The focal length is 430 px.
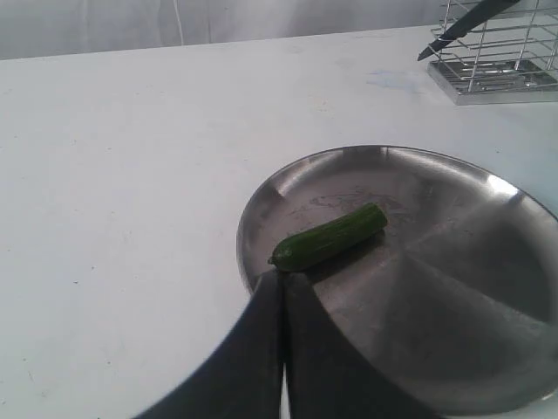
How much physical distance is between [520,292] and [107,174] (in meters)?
0.347

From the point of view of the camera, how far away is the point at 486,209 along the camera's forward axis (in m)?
0.343

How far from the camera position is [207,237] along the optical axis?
333 millimetres

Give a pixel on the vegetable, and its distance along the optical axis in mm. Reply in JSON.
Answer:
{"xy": [330, 238], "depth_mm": 295}

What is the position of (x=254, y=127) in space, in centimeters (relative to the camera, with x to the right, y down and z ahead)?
(-2.6, -7.1, 48.0)

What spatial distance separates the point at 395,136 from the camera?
467mm

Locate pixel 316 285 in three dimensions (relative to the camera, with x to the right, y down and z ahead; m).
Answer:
(0.026, 0.065, 0.294)

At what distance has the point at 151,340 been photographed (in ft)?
0.849

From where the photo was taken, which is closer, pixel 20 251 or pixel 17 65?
pixel 20 251

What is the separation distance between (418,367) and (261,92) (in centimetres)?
39.3

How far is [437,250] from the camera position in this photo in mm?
321

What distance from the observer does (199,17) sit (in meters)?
0.695

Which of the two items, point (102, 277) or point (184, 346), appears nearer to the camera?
point (184, 346)

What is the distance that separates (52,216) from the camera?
349 mm

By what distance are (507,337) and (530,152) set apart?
0.255 metres

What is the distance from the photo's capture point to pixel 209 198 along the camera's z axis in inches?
14.72

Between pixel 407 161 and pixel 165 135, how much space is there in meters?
0.250

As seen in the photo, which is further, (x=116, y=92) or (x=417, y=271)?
(x=116, y=92)
